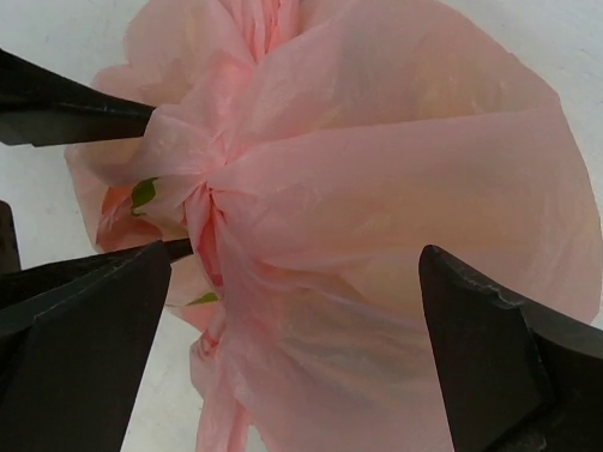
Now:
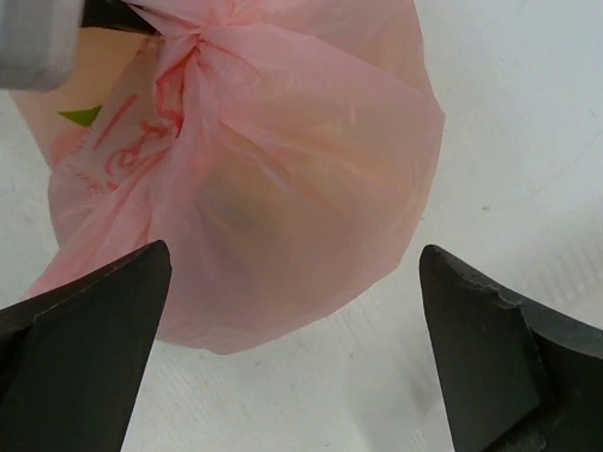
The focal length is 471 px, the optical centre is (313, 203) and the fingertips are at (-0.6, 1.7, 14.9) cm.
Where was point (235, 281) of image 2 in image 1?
[365, 417]
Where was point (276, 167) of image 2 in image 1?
[337, 287]
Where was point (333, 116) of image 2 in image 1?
[375, 205]
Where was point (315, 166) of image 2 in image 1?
[379, 267]
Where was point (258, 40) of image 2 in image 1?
[254, 167]
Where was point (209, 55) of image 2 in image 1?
[220, 202]
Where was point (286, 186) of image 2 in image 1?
[356, 301]
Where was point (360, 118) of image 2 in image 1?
[410, 190]
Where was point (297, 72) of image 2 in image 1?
[308, 181]
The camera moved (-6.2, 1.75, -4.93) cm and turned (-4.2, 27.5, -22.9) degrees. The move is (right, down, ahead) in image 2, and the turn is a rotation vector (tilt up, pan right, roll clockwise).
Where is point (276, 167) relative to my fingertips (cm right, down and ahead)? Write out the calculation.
Same point in image 1: (337, 287)
Lens distortion: small
Corrected for the turn = (337, 287) rotated by (4.2, -27.5, 22.9) degrees = (72, 214)
Disparity in x = 72 − 276 = -204 px
Pixels from centre = 72 − 313 = -241 px
Depth = (focal length × move right − pixels from centre × move ahead) / disparity = (471 × (-6.2) − (-241) × (-4.93)) / (-204) = (-2920.2 − 1188.13) / (-204) = -4108.33 / (-204) = 20.1 cm
Right of the camera = (x − centre x) × depth / focal length = (276 − 313) × 20.1 / 471 = -1.6 cm
Down from the camera = (y − centre y) × depth / focal length = (167 − 203) × 20.1 / 471 = -1.5 cm
From the fingertips = (right, down, depth) − fingertips = (-1.6, -1.5, 20.1) − (-0.6, 1.7, 14.9) = (-1.0, -3.2, 5.2) cm
Would the fingertips close on that exact spot? no
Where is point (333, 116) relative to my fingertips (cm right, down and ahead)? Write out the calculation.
Same point in image 1: (375, 205)
Lens distortion: small
Corrected for the turn = (375, 205) rotated by (4.2, -27.5, 22.9) degrees = (149, 148)
Disparity in x = 149 − 333 = -184 px
Pixels from centre = 149 − 313 = -164 px
Depth = (focal length × move right − pixels from centre × move ahead) / disparity = (471 × (-6.2) − (-164) × (-4.93)) / (-184) = (-2920.2 − 808.52) / (-184) = -3728.72 / (-184) = 20.3 cm
Right of the camera = (x − centre x) × depth / focal length = (333 − 313) × 20.3 / 471 = 0.9 cm
Down from the camera = (y − centre y) × depth / focal length = (116 − 203) × 20.3 / 471 = -3.7 cm
From the fingertips = (right, down, depth) − fingertips = (0.9, -3.7, 20.3) − (-0.6, 1.7, 14.9) = (1.5, -5.4, 5.4) cm
Would the fingertips close on that exact spot? no
